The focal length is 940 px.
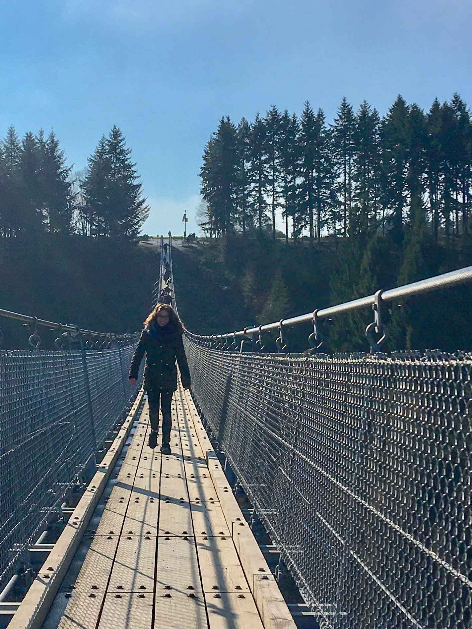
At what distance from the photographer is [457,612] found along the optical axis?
2.14 m

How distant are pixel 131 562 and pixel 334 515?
1.35 meters

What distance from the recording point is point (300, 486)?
13.6 feet

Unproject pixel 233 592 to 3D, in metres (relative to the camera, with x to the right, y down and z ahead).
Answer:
(-0.01, 1.15, 3.95)

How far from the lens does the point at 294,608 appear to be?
12.8 feet

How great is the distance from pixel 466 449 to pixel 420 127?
5487cm

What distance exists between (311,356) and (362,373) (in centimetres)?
94

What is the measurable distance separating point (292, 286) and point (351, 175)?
374 inches

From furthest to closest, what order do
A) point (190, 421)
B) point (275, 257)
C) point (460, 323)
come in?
point (275, 257)
point (460, 323)
point (190, 421)

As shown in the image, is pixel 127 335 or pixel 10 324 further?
pixel 10 324

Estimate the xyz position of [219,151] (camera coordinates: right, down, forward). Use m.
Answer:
(-1.17, -11.38, 65.17)

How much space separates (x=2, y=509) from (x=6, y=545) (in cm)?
20

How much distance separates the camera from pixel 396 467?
8.76 feet

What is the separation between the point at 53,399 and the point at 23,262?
53864mm

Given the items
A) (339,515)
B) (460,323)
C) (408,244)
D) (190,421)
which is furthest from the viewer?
(408,244)

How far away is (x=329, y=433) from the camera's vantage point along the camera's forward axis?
3.59 meters

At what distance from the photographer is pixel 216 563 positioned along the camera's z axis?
4.42 meters

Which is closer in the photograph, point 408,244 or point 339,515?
point 339,515

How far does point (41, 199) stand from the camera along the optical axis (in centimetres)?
5997

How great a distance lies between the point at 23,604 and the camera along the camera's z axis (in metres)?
3.40

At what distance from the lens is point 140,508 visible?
5.63 meters

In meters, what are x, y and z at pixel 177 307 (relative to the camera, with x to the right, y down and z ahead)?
(-3.60, -0.45, 57.38)

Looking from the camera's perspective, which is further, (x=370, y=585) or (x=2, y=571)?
(x=2, y=571)
